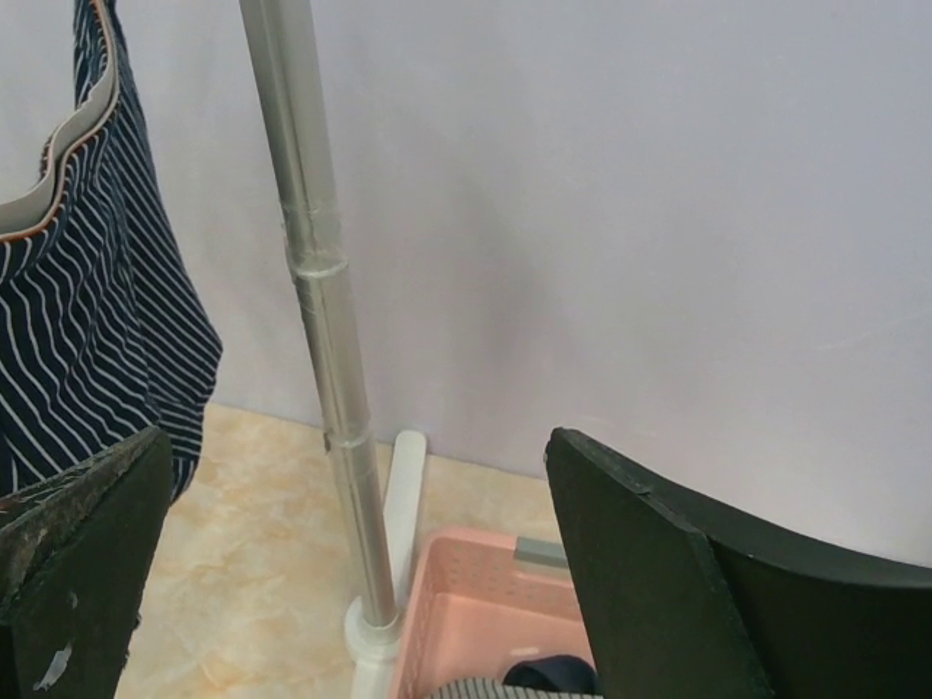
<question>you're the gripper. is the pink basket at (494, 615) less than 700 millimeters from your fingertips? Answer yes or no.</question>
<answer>Yes.</answer>
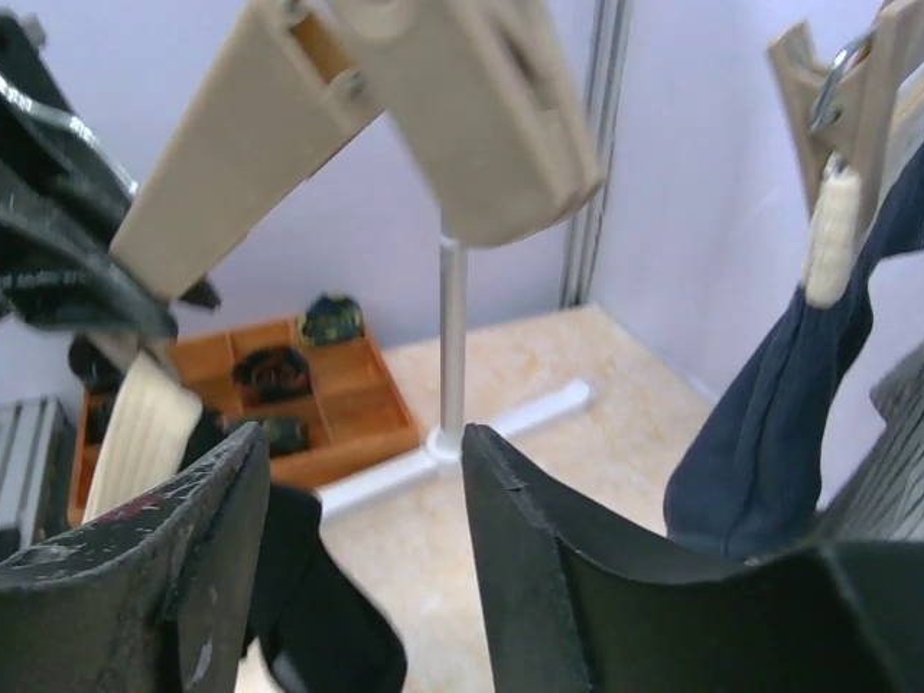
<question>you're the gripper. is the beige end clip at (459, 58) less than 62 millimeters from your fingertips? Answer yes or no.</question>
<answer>No.</answer>
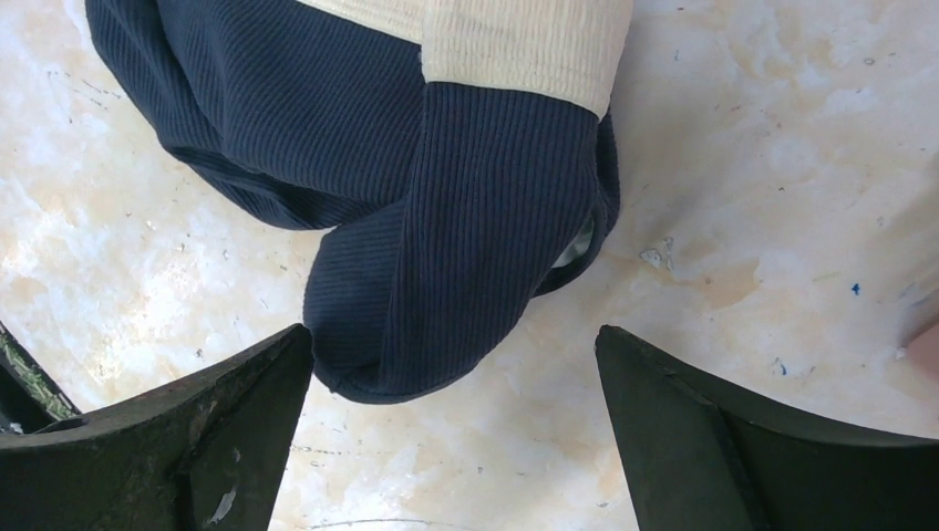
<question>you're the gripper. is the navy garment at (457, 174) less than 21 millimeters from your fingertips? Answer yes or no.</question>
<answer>No.</answer>
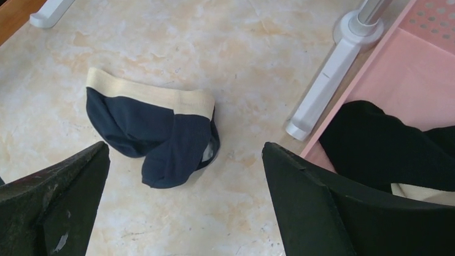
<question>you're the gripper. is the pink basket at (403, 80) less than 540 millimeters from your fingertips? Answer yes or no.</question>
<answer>Yes.</answer>
